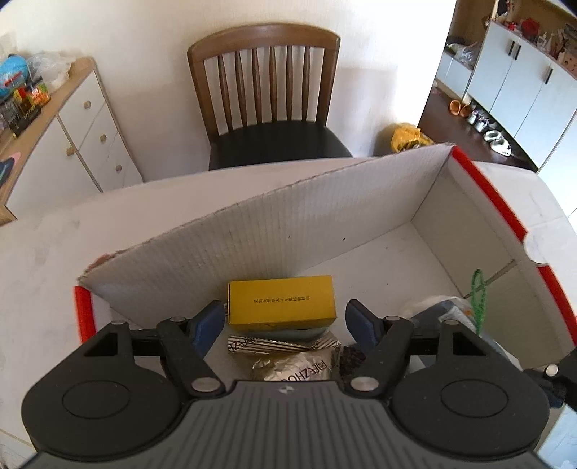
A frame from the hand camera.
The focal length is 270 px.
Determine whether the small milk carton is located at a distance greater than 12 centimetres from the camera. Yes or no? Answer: no small milk carton in view
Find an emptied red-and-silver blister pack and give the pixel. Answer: emptied red-and-silver blister pack not found
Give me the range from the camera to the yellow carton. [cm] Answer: 17.1
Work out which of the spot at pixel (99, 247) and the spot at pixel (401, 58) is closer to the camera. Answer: spot at pixel (99, 247)
